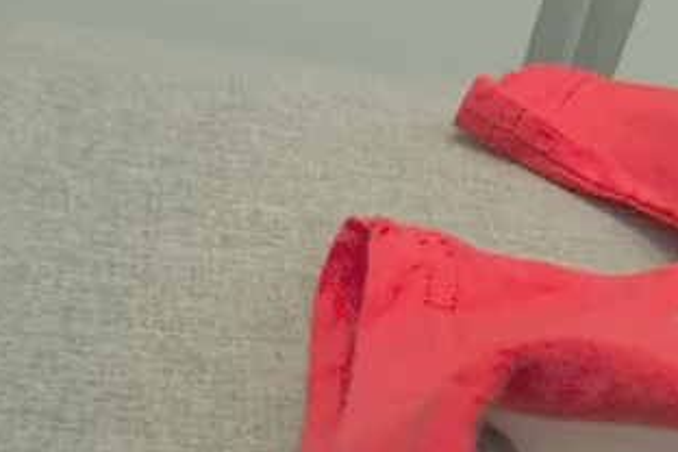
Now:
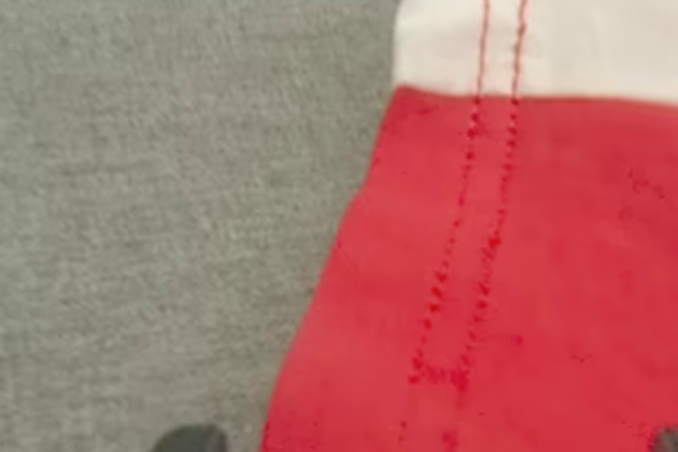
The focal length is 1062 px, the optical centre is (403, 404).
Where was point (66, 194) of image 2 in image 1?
[387, 183]
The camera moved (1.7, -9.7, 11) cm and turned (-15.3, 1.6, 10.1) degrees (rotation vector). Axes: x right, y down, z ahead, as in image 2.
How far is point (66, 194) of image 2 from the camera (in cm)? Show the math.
Same point in image 1: (387, 183)
Lens distortion: small
Without the rotation = (387, 183) rotated by (15.3, -1.6, -10.1) degrees = (285, -127)
Disparity in y = -127 - 194 = -321 px
Pixels from centre = -127 - 404 = -531 px
Depth = (focal length * move down - pixels from centre * move ahead) / disparity = (1062 * (-9.7) - (-531) * 11) / (-321) = (-10301.4 - (-5841)) / (-321) = -4460.4 / (-321) = 13.9 cm
